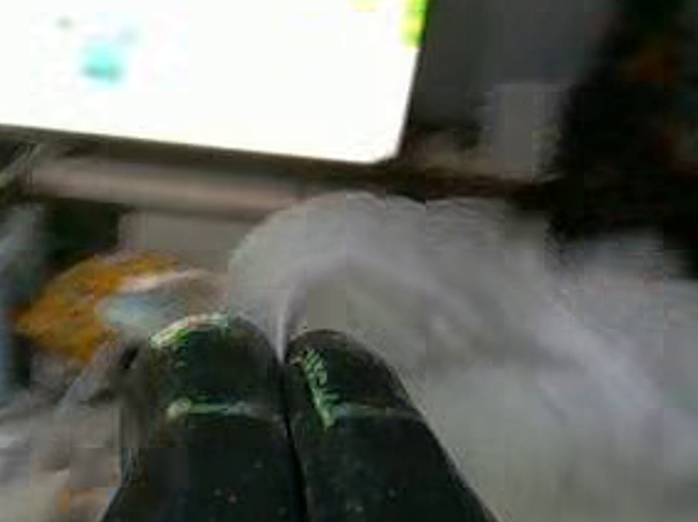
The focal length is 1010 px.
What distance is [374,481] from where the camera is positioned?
0.223 feet

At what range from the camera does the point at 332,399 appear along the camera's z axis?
7.9cm

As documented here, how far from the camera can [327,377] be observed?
83 millimetres

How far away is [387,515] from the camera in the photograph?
65 millimetres

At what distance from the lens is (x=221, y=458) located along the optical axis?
6.8cm

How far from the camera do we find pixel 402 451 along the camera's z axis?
0.072 m

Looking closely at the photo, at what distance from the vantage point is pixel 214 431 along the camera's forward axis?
71 mm
